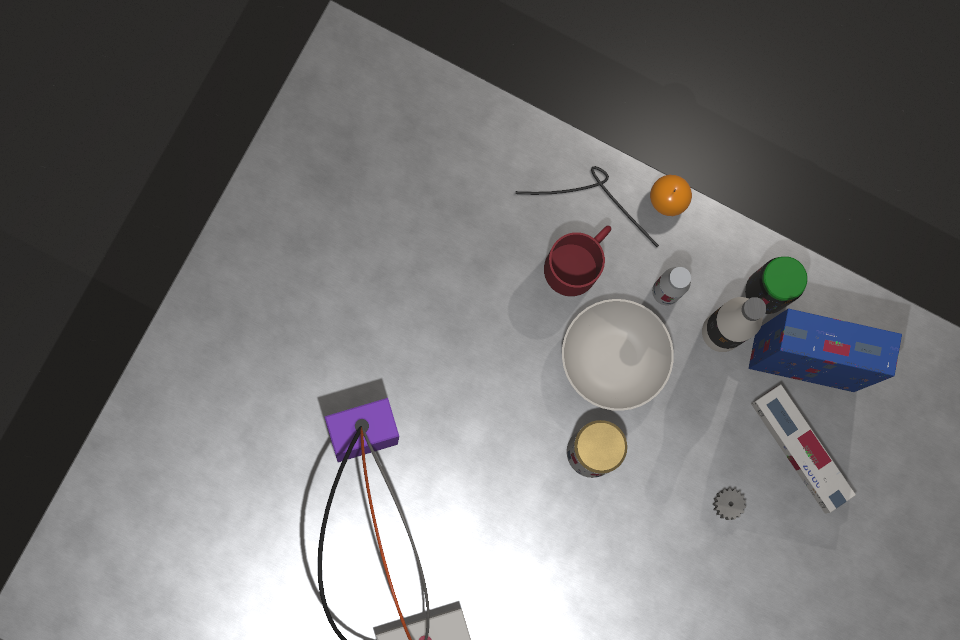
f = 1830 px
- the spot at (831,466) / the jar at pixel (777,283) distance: 0.28 metres.
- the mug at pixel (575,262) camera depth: 2.67 metres.
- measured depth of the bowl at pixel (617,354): 2.65 metres.
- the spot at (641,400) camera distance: 2.62 metres.
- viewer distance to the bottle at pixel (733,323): 2.51 metres.
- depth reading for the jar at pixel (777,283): 2.56 metres.
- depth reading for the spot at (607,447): 2.53 metres.
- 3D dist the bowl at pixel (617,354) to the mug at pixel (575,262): 0.15 metres.
